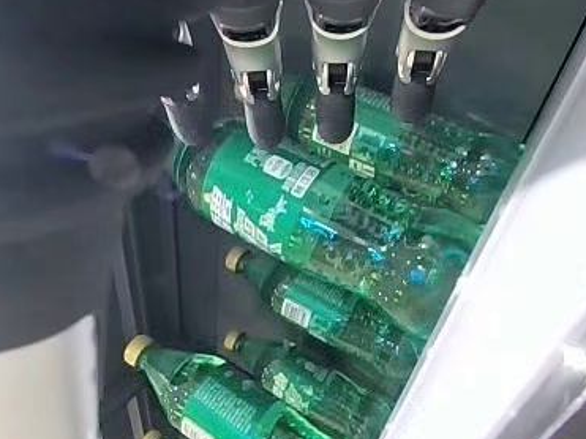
- pixel (185, 414) depth value: 34.6 centimetres
- closer to viewer pixel (438, 256) vs pixel (199, 397): Pixel (438, 256)
- pixel (223, 430) depth estimate: 33.7 centimetres
- depth to pixel (540, 169): 15.4 centimetres
- Euclidean distance pixel (438, 256) to pixel (223, 430): 19.3 centimetres
- lens-to-pixel (547, 299) distance: 15.0 centimetres
